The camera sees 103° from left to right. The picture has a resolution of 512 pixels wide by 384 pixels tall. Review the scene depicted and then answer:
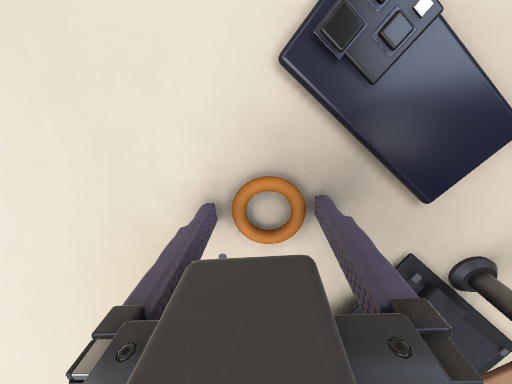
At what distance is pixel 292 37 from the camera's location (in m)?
0.120

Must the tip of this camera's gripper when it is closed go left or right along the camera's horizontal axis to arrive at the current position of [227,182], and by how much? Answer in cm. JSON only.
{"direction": "left", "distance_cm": 3.0}

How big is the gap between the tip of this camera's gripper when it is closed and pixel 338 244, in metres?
0.072

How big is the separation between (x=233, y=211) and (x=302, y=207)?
5.4cm

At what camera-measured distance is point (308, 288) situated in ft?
0.127

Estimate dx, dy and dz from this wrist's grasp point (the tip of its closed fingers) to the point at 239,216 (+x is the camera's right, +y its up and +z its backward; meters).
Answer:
(-0.020, -0.006, 0.008)

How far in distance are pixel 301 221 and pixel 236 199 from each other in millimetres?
54

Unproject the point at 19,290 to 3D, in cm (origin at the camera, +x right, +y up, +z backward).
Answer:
(-25.2, -10.5, -21.6)

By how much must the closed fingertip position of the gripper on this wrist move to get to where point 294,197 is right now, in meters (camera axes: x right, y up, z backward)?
(0.022, 0.009, 0.016)

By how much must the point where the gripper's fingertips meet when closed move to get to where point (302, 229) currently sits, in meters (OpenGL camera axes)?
(0.033, -0.019, -0.007)

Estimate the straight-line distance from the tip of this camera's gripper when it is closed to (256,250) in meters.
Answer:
0.044

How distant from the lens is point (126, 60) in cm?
13.4

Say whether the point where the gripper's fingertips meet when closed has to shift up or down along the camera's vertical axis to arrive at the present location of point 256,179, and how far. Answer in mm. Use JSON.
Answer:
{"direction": "up", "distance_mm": 23}

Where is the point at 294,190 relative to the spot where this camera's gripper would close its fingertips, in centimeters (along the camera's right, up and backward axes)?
(2.2, 1.5, 1.6)

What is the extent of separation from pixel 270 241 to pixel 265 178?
54 millimetres

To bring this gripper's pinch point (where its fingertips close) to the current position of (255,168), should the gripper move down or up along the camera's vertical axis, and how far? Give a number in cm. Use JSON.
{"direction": "up", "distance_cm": 3.2}

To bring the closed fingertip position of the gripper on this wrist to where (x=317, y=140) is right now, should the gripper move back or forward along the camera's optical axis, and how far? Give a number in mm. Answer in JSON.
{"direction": "back", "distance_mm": 20}

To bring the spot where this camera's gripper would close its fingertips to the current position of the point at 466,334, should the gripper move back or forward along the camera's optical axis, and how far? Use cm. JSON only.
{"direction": "forward", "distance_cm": 3.2}

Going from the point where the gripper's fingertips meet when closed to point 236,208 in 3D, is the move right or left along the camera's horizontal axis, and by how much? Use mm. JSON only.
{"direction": "left", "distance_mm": 22}

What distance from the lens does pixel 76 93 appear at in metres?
0.143
